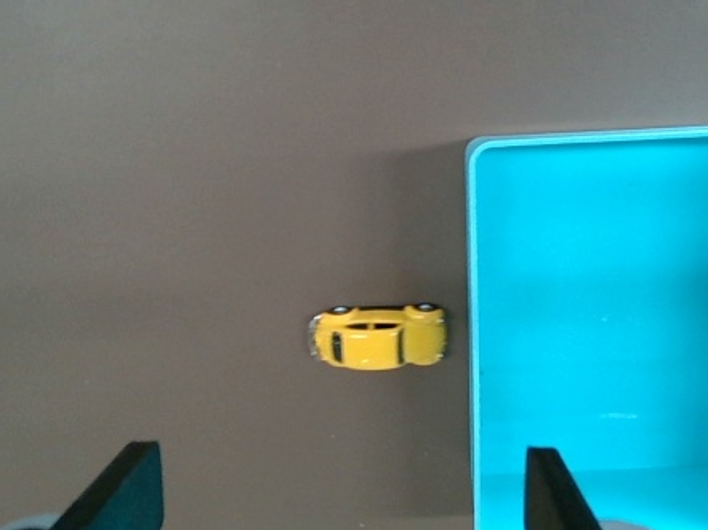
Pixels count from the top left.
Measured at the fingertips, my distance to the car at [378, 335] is 312 millimeters.
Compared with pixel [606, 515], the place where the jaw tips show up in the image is higher.
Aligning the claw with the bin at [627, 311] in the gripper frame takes 209 millimeters to the right and 43 millimeters down.
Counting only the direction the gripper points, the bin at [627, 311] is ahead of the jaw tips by 341 millimeters.
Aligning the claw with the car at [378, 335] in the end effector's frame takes 5 millimeters to the right and 53 millimeters down.
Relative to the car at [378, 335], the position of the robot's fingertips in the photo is lower.
